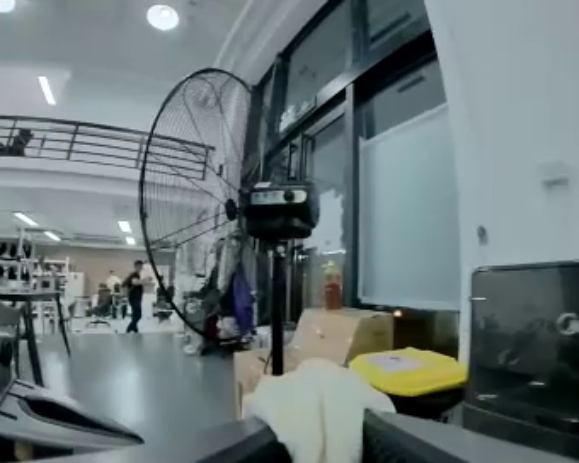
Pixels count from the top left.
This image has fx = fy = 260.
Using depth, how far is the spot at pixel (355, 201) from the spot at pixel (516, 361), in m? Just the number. 1.809
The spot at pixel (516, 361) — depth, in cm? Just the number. 14.1
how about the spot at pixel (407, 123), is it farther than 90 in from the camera No
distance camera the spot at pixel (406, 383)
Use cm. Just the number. 61.9
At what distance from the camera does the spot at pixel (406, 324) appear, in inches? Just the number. 61.6
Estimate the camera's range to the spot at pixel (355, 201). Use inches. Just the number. 74.6
